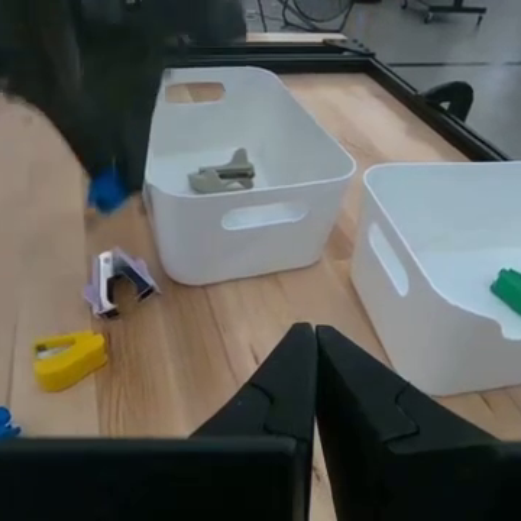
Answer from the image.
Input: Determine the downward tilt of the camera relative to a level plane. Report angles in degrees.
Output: 41°.
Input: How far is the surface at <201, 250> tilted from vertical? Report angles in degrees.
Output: 5°.
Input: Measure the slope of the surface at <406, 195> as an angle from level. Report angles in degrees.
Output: 87°.
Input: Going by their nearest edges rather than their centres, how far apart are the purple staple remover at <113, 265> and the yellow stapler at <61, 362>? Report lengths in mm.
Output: 26 millimetres.
